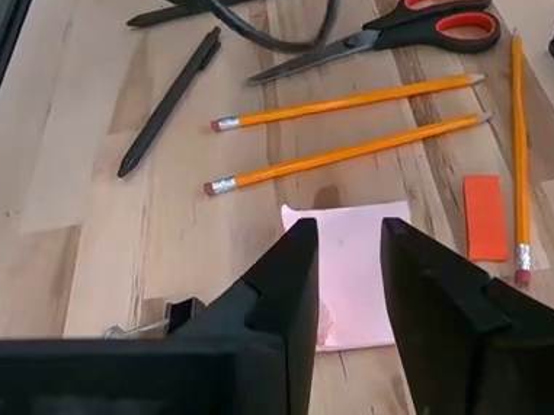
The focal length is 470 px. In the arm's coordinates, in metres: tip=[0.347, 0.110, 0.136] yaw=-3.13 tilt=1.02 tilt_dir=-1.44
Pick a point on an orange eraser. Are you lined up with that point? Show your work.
Orange eraser: pixel (487, 240)
Where the gripper would land if lowered straight down: (389, 376)
Gap right in the image ~ 0.058 m
Gap up in the image ~ 0.065 m
Image right, in the arm's axes = (cos(yaw), sin(yaw)) = (cos(-3.13), sin(-3.13)) = (-1.000, -0.012)
Image up, in the arm's axes = (-sin(yaw), cos(yaw)) = (0.012, -1.000)
Move = gap right * image right + gap up * image up = 0.058 * (-1.000, -0.012) + 0.065 * (0.012, -1.000) = (-0.057, -0.066) m
New position = tip + move = (0.347, 0.110) + (-0.057, -0.066) = (0.290, 0.044) m
Length of the move = sqrt((-0.057)**2 + (-0.066)**2) = 0.087 m
Lined up (within 0.02 m)? 0.087 >= 0.02, so no
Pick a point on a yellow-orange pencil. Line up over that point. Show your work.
Yellow-orange pencil: pixel (226, 184)
Where the gripper would land if lowered straight down: (389, 376)
Gap right in the image ~ -0.090 m
Gap up in the image ~ 0.112 m
Image right, in the arm's axes = (cos(yaw), sin(yaw)) = (cos(-3.13), sin(-3.13)) = (-1.000, -0.012)
Image up, in the arm's axes = (-sin(yaw), cos(yaw)) = (0.012, -1.000)
Move = gap right * image right + gap up * image up = -0.090 * (-1.000, -0.012) + 0.112 * (0.012, -1.000) = (0.091, -0.111) m
New position = tip + move = (0.347, 0.110) + (0.091, -0.111) = (0.438, -0.001) m
Length of the move = sqrt(0.091**2 + (-0.111)**2) = 0.144 m
Lined up to begin with (within 0.02 m)? 0.144 >= 0.02, so no
